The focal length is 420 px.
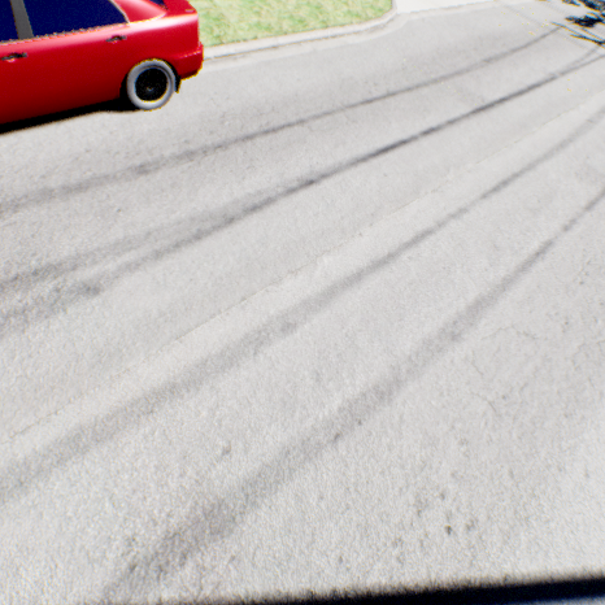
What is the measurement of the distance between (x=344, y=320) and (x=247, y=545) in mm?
2094

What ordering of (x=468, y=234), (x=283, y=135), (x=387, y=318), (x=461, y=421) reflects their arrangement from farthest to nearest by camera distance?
(x=283, y=135), (x=468, y=234), (x=387, y=318), (x=461, y=421)

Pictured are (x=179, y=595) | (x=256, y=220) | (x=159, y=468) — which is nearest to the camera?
(x=179, y=595)

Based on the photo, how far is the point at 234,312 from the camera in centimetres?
412

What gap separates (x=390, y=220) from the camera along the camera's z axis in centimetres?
529

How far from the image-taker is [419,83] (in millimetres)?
7801

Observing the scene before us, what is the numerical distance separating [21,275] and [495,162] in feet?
21.8

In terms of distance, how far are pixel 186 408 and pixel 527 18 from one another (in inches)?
586

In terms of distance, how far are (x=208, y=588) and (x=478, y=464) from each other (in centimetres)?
231

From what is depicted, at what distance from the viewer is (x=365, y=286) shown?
458 centimetres

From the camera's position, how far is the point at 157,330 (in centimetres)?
388

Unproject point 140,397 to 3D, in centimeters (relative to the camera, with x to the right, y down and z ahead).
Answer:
(-130, 76, 352)

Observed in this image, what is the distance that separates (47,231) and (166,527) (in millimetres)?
3058

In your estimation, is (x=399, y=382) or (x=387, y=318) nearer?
(x=399, y=382)

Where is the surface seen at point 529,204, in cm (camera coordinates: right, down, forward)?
(346, -150, 603)

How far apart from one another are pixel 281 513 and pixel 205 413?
0.96 meters

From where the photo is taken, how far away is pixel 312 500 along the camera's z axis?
3.29 metres

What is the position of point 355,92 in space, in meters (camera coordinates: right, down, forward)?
(0.95, -3.77, 7.12)

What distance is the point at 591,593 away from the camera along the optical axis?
127 inches

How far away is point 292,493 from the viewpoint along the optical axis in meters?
3.29

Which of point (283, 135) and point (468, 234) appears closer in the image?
point (468, 234)

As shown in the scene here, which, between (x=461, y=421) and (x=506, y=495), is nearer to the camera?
(x=506, y=495)

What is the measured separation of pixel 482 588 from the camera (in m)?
3.15
